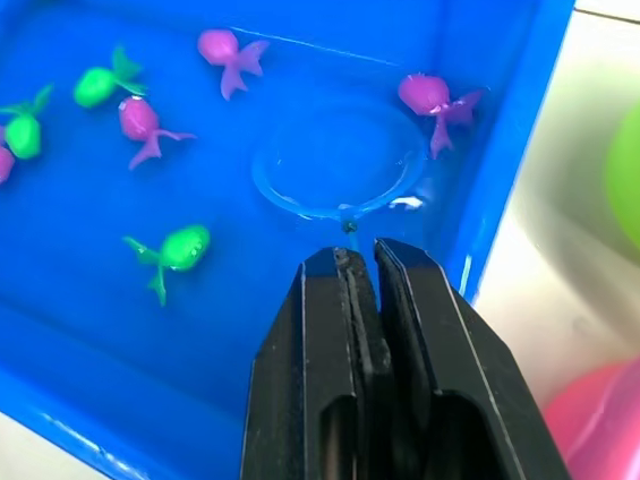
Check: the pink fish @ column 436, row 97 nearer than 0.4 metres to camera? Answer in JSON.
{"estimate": true}
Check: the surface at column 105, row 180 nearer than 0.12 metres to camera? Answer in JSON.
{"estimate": false}
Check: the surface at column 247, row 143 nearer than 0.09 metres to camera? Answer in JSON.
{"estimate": false}
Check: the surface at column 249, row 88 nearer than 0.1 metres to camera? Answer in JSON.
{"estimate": false}
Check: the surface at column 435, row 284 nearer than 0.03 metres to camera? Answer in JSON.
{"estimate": false}
